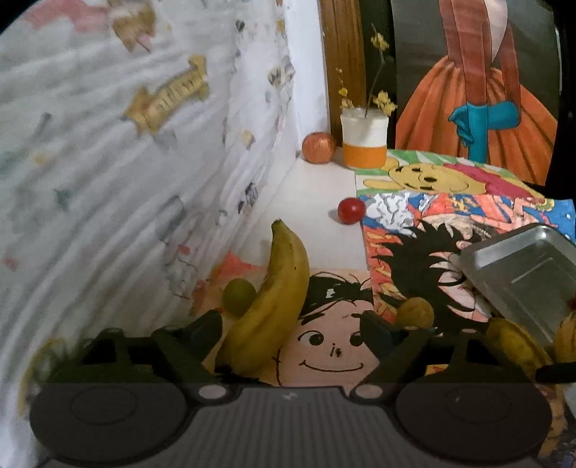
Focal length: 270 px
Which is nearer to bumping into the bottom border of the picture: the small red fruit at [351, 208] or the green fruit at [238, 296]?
the green fruit
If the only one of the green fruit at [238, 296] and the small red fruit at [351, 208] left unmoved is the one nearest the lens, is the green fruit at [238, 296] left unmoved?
yes
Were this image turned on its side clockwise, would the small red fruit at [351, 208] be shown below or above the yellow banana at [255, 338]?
below
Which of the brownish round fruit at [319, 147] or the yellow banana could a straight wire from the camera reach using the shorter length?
the yellow banana
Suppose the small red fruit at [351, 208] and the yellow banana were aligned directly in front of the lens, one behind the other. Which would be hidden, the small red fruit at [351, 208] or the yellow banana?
the small red fruit
